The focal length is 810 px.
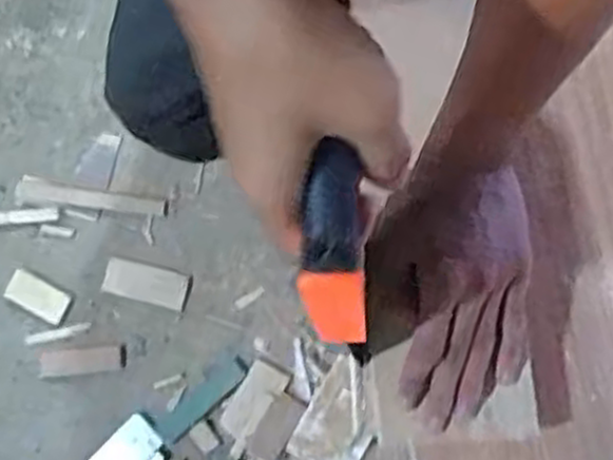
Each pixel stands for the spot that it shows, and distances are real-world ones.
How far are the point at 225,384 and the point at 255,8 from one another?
104.7 cm

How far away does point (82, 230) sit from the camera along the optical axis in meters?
1.30

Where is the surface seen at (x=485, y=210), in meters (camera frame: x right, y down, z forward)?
(0.106, -0.013, 0.505)

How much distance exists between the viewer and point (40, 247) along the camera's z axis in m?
1.29

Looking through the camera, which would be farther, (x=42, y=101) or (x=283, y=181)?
(x=42, y=101)

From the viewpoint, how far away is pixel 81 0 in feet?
4.32

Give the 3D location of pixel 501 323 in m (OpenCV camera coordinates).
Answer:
(0.117, 0.056, 0.519)

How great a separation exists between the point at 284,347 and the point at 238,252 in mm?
162

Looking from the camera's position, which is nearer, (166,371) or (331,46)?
(331,46)

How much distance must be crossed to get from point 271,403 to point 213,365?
0.10 metres

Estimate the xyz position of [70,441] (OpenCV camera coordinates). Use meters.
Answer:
(-0.366, 0.324, 1.244)

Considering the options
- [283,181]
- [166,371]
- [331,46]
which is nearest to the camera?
[331,46]

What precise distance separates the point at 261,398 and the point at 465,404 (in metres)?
0.76

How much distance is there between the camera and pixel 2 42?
4.281 feet

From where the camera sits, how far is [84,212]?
4.266ft

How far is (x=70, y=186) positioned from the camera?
1.30m

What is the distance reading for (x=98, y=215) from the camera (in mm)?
1303

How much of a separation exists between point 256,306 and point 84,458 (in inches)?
13.73

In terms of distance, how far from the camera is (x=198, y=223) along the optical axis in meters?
1.30

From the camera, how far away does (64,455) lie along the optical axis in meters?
1.24

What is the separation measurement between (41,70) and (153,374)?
53.0 centimetres

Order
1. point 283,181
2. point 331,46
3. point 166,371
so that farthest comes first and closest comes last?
point 166,371, point 283,181, point 331,46
